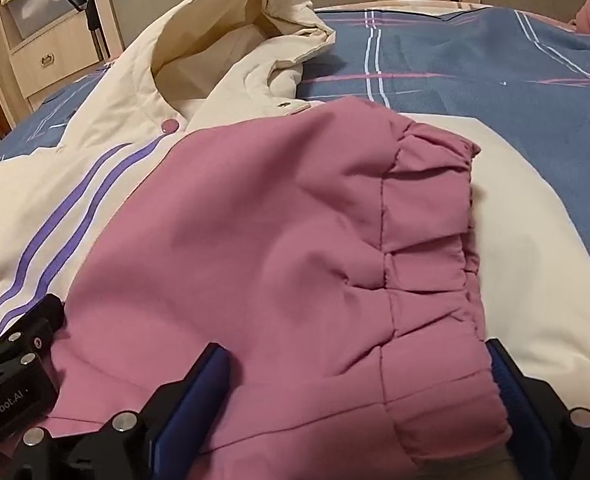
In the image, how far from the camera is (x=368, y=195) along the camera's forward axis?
0.362 ft

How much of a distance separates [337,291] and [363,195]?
3.1cm

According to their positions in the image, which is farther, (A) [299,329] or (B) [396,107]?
(B) [396,107]

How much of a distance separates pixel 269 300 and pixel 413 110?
0.268 metres

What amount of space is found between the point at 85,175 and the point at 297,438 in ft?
0.609

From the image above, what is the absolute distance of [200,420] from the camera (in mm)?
85

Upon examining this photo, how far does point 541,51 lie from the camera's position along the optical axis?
0.416 metres

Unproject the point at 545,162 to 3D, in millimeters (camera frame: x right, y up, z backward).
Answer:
(190, 62, -224)

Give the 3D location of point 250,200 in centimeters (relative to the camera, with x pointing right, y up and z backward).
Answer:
(-1.5, 1.3, -12.3)

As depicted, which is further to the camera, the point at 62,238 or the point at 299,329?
the point at 62,238

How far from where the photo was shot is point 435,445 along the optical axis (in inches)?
2.76

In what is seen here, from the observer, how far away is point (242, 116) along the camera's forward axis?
0.258 m

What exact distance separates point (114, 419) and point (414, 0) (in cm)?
94.4

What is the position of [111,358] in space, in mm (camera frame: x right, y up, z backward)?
(-72, -44, -122)

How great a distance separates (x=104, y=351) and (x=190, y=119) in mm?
222

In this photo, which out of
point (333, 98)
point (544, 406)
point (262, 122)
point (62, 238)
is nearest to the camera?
point (544, 406)

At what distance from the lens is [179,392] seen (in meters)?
0.085

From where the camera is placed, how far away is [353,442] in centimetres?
7.4

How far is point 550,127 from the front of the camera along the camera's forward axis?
257 millimetres

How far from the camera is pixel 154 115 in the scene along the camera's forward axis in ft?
0.930

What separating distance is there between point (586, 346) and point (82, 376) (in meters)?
0.184

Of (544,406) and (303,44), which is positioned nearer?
(544,406)

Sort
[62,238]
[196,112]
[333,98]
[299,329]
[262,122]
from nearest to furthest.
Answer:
1. [299,329]
2. [262,122]
3. [62,238]
4. [196,112]
5. [333,98]
